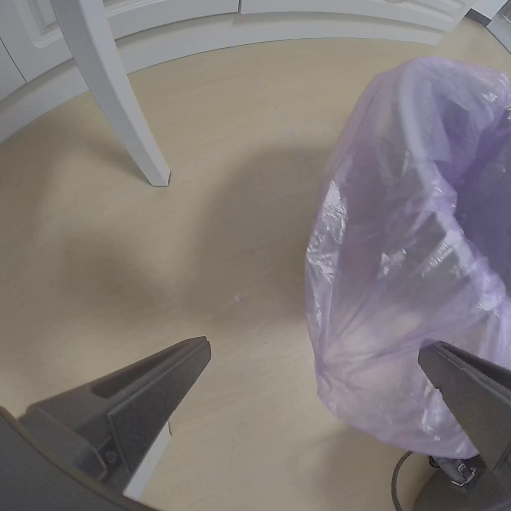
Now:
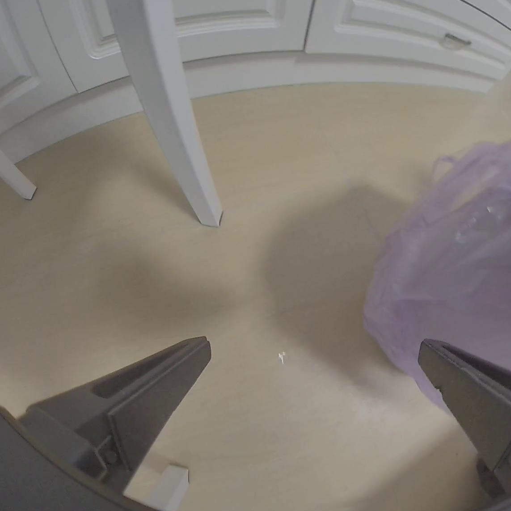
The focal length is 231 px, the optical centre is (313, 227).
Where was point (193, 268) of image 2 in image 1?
[148, 227]
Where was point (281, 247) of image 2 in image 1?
[228, 198]
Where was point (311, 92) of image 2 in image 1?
[251, 52]
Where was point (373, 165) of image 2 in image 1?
[314, 115]
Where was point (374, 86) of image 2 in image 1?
[316, 42]
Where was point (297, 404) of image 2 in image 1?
[258, 341]
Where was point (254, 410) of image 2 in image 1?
[218, 351]
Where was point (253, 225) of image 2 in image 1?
[200, 181]
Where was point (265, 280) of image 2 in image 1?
[215, 229]
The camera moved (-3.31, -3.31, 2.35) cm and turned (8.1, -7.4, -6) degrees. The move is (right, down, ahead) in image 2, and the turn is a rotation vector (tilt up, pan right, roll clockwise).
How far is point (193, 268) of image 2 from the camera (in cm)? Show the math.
Same point in image 1: (148, 227)
Lens distortion: too large to triangulate
Depth ≈ 26.7 cm
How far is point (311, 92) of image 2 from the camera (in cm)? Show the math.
Same point in image 1: (251, 52)
Lens distortion: too large to triangulate
Depth ≈ 44.6 cm
